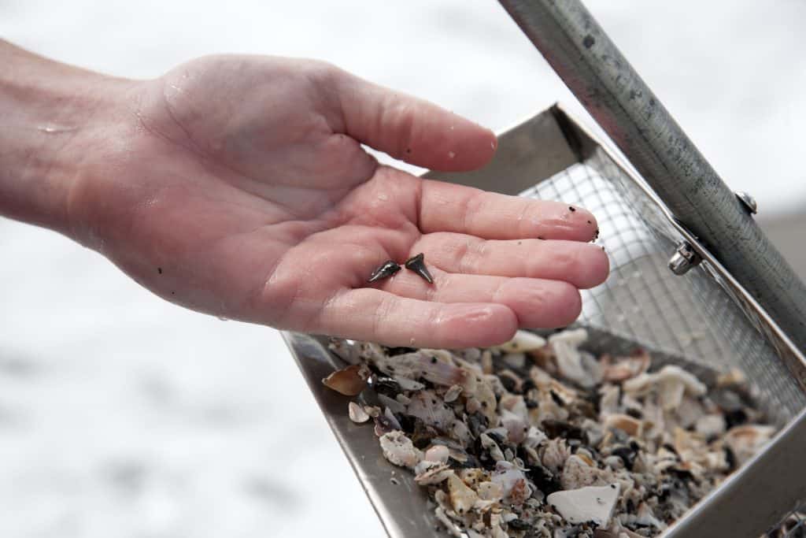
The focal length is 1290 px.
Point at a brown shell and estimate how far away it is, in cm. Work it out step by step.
Location: (348, 380)
Endpoints: (324, 384), (369, 375)
Size in the image = sqrt((369 - 324)**2 + (384 - 375)**2) = 46 px
Real size ~ 1.8 cm
Depth = focal length * real size / size in the image = 1290 * 1.8 / 46 = 50.5 cm
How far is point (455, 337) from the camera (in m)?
0.471
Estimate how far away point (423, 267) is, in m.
0.514
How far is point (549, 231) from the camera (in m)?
0.508
